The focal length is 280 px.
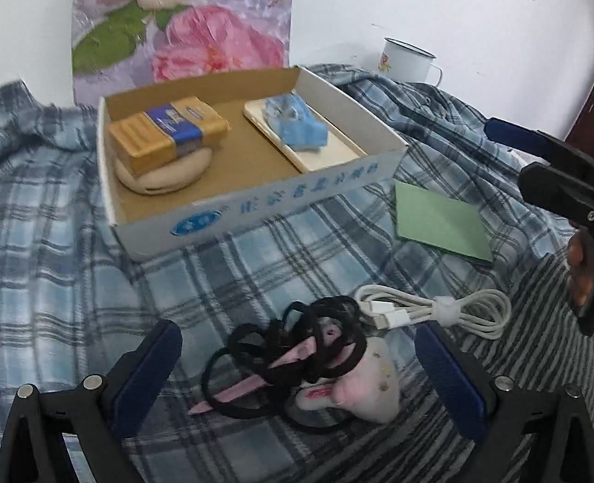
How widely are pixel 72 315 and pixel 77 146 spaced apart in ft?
0.582

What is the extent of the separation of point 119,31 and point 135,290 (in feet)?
1.049

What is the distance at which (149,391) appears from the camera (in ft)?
0.248

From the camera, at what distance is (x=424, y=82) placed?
0.430 meters

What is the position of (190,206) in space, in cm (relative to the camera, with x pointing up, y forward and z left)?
(1.9, 14.6, 5.8)

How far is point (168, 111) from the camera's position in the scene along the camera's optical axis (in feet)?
0.652

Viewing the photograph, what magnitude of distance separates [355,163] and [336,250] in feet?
0.223

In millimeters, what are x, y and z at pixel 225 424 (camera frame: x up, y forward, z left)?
(-85, 109, 33)

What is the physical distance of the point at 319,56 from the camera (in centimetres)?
47.2

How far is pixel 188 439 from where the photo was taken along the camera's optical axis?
99 millimetres

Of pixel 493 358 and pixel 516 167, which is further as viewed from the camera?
pixel 516 167

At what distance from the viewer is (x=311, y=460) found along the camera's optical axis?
0.100 m

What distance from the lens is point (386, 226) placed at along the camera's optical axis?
21.1cm

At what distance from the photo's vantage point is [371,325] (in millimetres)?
155

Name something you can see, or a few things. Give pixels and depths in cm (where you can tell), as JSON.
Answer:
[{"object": "blue tissue pack", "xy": [294, 129], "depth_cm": 23.3}, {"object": "open cardboard box", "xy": [253, 205], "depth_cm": 17.5}, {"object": "gold-and-blue packet", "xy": [168, 134], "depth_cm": 18.3}, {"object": "small pink-and-white plush", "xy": [368, 390], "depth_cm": 11.2}, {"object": "plaid cloth", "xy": [22, 252]}, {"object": "coiled white cable", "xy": [437, 310]}]

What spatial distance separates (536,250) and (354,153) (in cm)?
23.0

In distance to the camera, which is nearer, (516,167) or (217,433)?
(217,433)

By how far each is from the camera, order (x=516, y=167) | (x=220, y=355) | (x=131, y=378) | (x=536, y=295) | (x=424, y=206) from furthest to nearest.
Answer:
1. (x=516, y=167)
2. (x=424, y=206)
3. (x=536, y=295)
4. (x=220, y=355)
5. (x=131, y=378)
